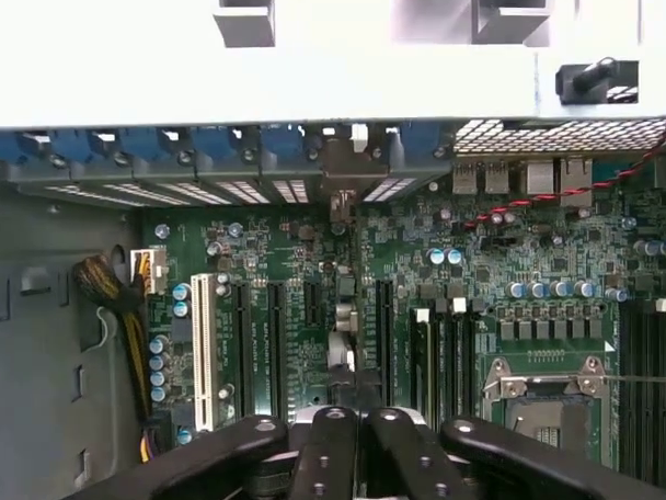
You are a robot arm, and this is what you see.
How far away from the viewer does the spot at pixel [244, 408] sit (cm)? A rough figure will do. About 24 cm.
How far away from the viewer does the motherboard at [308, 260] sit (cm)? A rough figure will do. About 25 cm.
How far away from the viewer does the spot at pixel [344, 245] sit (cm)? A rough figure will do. About 25 cm.
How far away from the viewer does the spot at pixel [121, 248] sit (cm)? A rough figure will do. About 23 cm.
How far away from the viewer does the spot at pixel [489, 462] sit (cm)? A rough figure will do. About 9 cm.
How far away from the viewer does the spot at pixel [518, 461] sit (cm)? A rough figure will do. About 9 cm.
